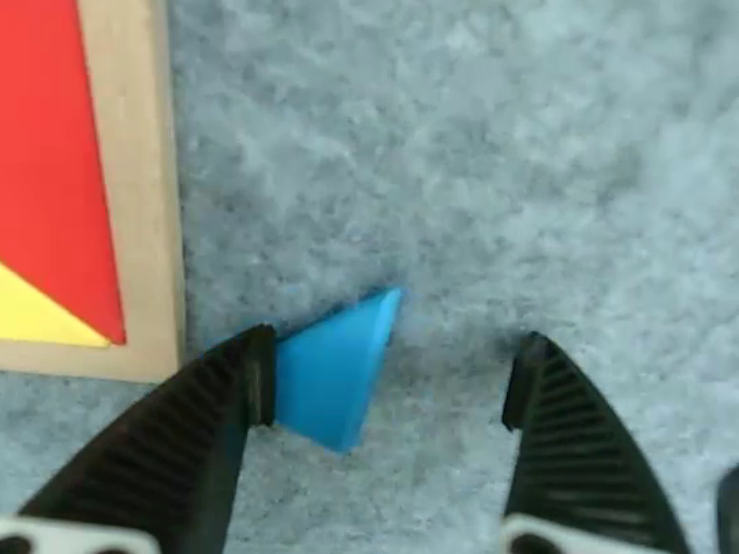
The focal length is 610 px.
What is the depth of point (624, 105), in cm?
9.2
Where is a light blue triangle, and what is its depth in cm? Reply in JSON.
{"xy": [335, 365], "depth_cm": 11.2}
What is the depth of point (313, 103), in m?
0.09
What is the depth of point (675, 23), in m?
0.09
